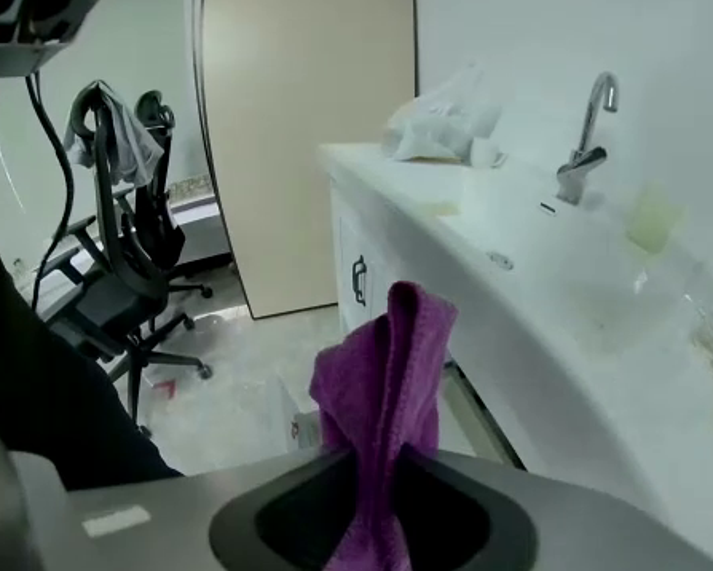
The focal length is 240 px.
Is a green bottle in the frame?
no
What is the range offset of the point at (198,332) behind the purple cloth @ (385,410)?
116.9 centimeters
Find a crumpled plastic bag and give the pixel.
(439,129)
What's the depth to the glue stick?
No glue stick in view, so I can't say.
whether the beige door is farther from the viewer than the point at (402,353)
yes
